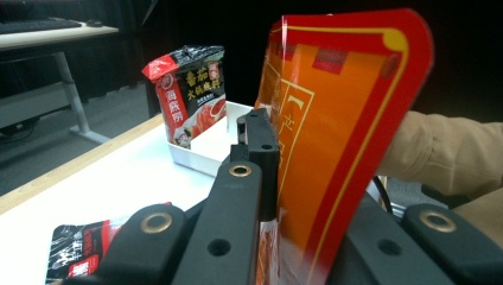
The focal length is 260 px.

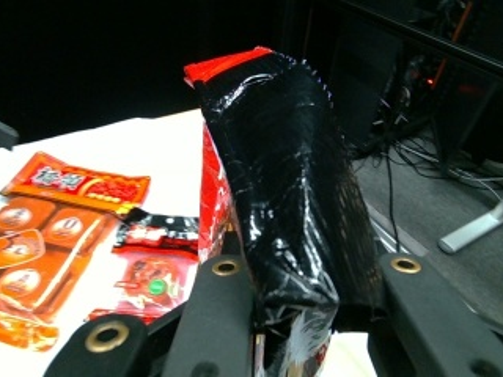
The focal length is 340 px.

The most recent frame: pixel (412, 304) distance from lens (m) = 0.06
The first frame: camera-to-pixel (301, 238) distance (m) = 0.07
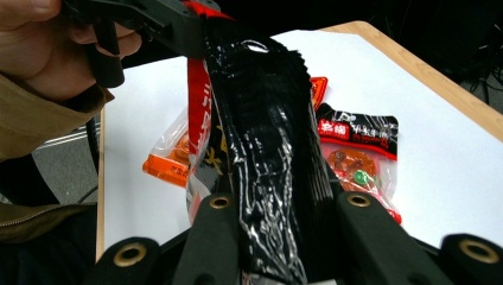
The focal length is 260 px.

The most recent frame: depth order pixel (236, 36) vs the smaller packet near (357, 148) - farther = smaller packet near (357, 148)
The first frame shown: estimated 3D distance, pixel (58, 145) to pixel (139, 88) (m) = 1.02
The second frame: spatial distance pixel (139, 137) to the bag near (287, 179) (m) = 0.58
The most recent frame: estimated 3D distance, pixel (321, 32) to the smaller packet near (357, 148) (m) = 0.32
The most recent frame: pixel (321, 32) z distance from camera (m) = 0.54
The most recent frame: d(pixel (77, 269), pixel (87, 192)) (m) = 0.89
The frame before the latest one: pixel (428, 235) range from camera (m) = 1.41
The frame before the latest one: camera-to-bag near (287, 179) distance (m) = 0.07
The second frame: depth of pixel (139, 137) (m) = 0.61
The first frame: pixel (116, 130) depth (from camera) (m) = 1.82
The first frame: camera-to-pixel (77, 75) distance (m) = 2.04
